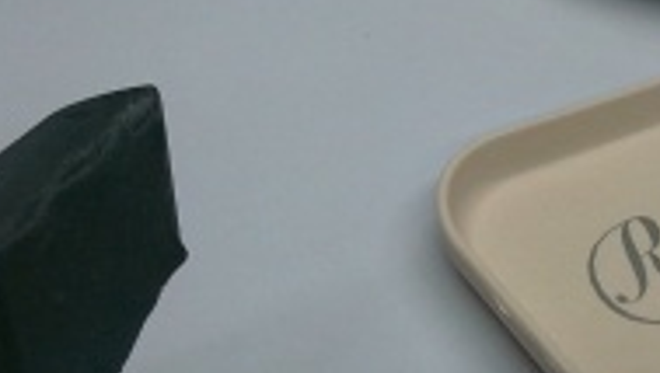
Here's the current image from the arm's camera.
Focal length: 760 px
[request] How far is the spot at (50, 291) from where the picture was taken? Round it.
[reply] About 7 centimeters
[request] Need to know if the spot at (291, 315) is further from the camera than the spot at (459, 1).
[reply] Nope
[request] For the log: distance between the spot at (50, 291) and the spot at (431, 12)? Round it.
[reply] About 24 centimeters
